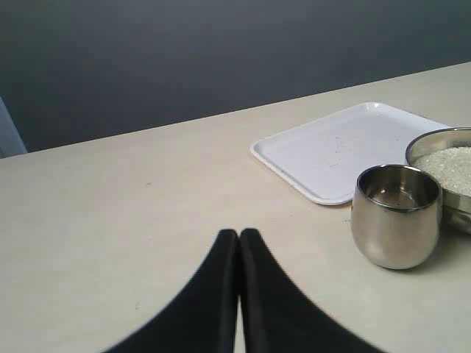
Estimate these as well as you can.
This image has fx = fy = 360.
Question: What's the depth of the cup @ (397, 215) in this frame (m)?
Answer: 0.310m, roughly.

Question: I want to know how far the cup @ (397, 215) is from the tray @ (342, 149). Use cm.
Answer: That's roughly 25.0cm.

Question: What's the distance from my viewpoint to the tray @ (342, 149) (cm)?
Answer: Depth: 55.0cm.

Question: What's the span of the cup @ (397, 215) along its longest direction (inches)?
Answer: around 4.3in

